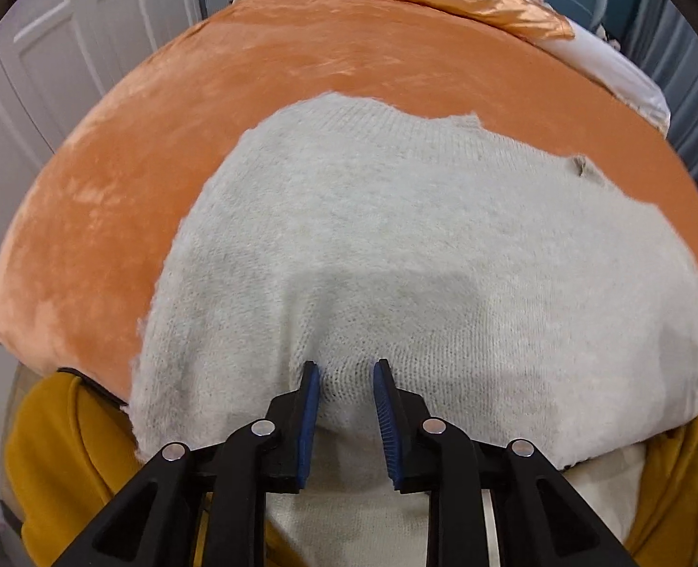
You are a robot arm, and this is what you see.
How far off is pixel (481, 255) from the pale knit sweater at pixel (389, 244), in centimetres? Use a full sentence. The pale knit sweater at pixel (389, 244) and pixel (481, 255) sit about 5.5 centimetres from each other.
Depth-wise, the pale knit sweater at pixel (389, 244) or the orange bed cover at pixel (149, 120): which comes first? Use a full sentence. Between the pale knit sweater at pixel (389, 244) and the orange bed cover at pixel (149, 120), the one that comes first in depth is the pale knit sweater.
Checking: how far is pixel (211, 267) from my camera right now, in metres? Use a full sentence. Pixel (211, 267) has a depth from the camera of 0.129 metres.
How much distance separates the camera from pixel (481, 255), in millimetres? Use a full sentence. Pixel (481, 255) appears at a camera distance of 156 millimetres.
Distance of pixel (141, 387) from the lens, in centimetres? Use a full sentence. The camera is separated from pixel (141, 387) by 10.1 centimetres.
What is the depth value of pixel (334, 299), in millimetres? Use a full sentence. Pixel (334, 299) lies at roughly 134 millimetres from the camera.
